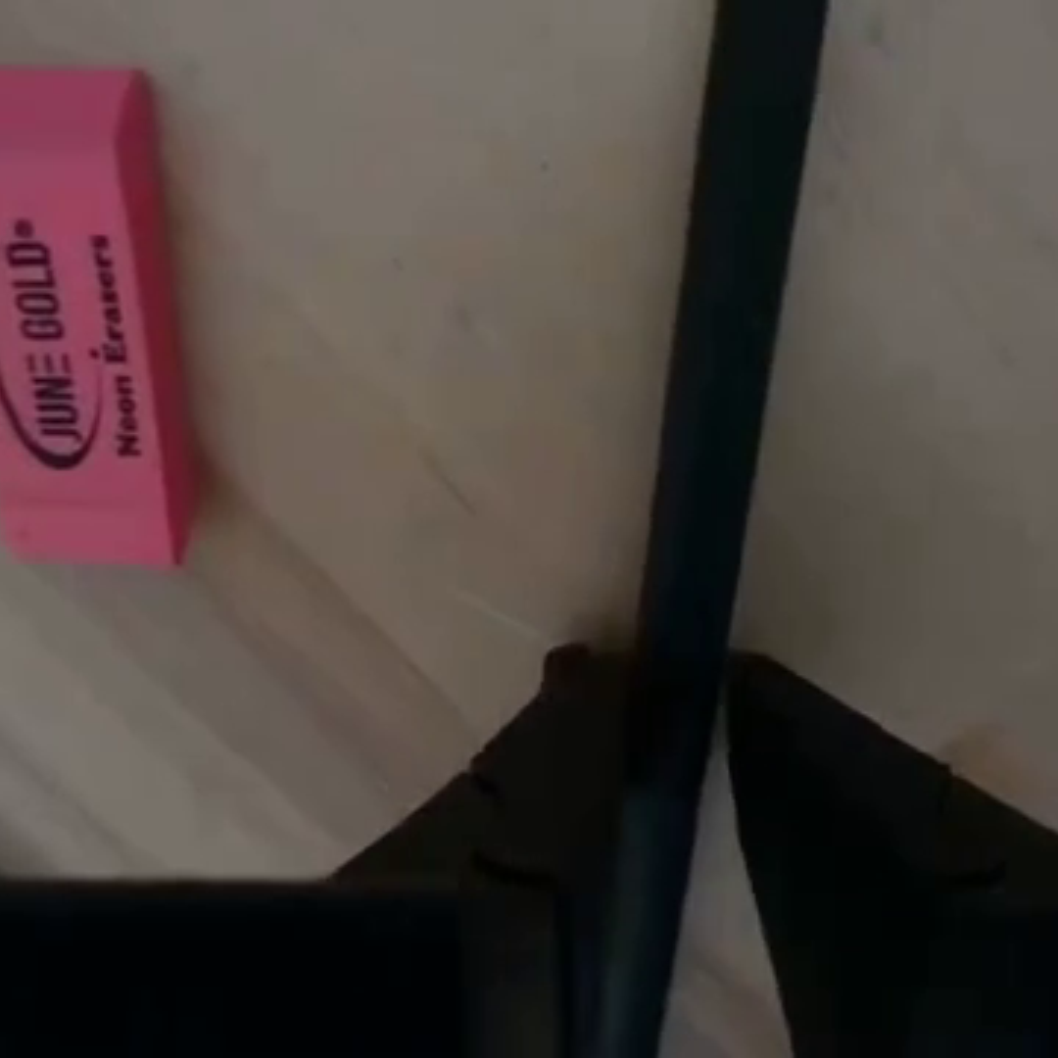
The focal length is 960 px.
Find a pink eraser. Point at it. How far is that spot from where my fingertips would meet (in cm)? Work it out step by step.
Where the fingertips would meet: pixel (693, 703), depth ~ 11.0 cm
Pink eraser: pixel (60, 307), depth ~ 9.1 cm
Forward = object depth - fingertip depth = 9.1 - 11.0 = -1.9 cm
Right of the fingertips ~ -6.2 cm
Down from the fingertips ~ -4.1 cm
Straight-line distance = sqrt(forward**2 + right**2 + down**2) = sqrt((-1.9)**2 + (-6.2)**2 + (-4.1)**2) = 7.7 cm
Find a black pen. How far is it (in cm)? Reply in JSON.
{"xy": [695, 442], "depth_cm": 9.2}
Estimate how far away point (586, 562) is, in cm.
10.1
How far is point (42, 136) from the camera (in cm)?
8.6
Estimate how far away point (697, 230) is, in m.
0.09
